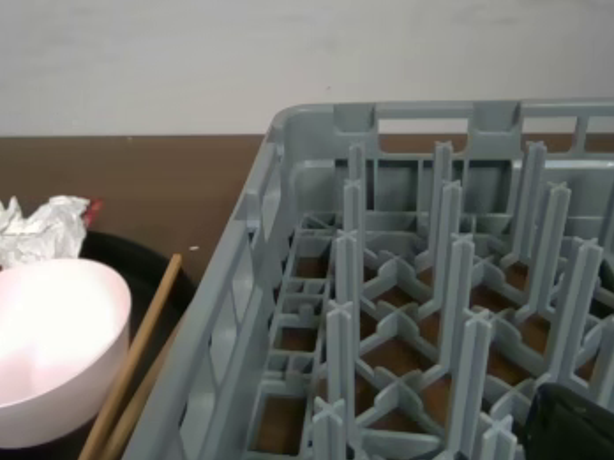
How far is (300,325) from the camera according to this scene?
1.152 feet

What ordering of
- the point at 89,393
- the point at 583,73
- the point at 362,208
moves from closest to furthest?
the point at 89,393, the point at 362,208, the point at 583,73

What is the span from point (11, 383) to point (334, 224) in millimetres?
242

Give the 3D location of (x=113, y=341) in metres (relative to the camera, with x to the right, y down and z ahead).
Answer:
(-0.100, 0.057, 0.288)

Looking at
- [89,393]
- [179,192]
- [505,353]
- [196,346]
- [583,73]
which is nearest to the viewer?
[196,346]

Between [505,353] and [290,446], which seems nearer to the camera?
[290,446]

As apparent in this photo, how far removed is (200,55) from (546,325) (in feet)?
1.421

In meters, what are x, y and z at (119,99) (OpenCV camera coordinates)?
(-0.218, -0.151, 0.638)

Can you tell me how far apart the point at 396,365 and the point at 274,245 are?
0.321 ft

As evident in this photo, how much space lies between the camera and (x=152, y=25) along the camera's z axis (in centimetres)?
59.0

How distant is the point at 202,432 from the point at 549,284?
23.0 cm

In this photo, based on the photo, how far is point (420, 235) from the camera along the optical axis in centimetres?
42.4

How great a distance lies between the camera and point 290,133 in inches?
15.99

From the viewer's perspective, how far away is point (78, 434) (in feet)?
0.971

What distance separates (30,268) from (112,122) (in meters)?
0.350

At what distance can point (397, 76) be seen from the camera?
1.948 ft

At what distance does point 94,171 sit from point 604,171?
45.9cm

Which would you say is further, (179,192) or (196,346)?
(179,192)

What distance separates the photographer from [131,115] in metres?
0.647

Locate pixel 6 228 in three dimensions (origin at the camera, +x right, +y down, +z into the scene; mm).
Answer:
(-231, -1, 416)

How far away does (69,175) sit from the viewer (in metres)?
0.578

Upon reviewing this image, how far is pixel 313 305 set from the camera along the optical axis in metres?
0.363

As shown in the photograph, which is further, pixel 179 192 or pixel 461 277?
pixel 179 192
